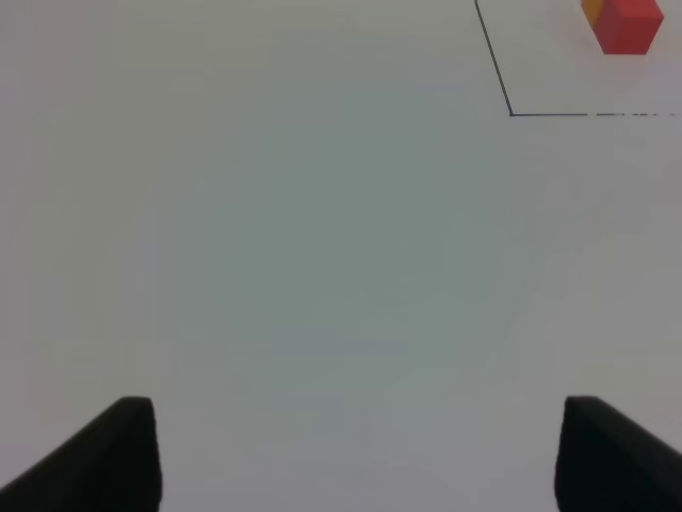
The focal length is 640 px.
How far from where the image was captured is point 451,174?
48.2 cm

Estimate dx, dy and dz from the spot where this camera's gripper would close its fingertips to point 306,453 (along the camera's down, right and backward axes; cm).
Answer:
(7.4, -2.5, -22.4)

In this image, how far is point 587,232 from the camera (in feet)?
1.492

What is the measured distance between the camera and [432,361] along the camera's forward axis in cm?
38.6

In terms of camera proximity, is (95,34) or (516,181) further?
(95,34)

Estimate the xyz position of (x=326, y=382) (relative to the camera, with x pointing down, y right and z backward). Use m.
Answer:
(0.071, -0.012, -0.374)

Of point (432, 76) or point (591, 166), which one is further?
point (432, 76)

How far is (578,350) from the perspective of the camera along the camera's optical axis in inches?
15.61

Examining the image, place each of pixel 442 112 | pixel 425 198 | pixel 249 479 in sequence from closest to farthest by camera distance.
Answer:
pixel 249 479, pixel 425 198, pixel 442 112

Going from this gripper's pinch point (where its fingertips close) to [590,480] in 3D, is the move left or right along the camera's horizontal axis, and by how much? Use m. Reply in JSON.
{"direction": "right", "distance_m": 0.035}

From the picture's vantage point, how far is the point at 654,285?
0.430m

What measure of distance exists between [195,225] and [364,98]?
18.3cm

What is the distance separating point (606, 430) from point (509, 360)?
11.31 inches

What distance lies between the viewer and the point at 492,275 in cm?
42.7

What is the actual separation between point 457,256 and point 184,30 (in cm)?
32.2

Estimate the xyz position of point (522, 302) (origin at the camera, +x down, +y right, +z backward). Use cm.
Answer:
(2.7, 11.3, -41.6)

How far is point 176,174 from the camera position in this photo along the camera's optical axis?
0.466 m

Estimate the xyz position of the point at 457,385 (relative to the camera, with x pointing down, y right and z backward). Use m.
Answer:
(0.073, 0.065, -0.377)

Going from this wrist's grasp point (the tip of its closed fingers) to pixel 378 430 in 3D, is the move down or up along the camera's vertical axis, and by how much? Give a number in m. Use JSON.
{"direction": "down", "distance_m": 0.064}

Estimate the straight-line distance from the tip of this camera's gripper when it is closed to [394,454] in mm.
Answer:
240

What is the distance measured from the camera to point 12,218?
1.419 ft

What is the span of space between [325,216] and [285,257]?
0.150ft

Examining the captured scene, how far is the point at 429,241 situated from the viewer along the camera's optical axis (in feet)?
1.451

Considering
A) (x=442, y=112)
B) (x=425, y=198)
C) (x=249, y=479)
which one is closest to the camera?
(x=249, y=479)

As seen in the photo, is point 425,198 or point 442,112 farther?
point 442,112

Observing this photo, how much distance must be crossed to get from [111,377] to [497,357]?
0.225 metres

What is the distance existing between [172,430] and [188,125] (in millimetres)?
245
